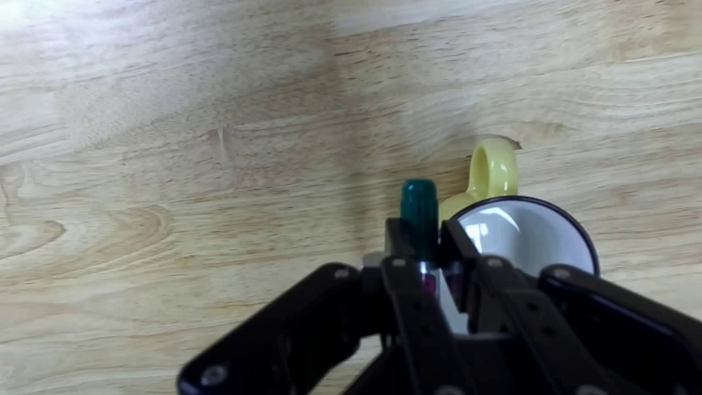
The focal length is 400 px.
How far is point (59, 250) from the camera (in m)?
0.340
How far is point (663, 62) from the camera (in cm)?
28.1
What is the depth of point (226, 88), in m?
0.310
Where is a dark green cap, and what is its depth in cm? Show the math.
Pixel: (418, 204)
Edge pixels: (419, 179), (419, 260)
Size in pixels = 260 - 179 = 81 px
Actual size ≈ 3.5 cm
Depth = focal length · actual size / size in pixels = 400 · 3.5 / 81 = 17.3 cm
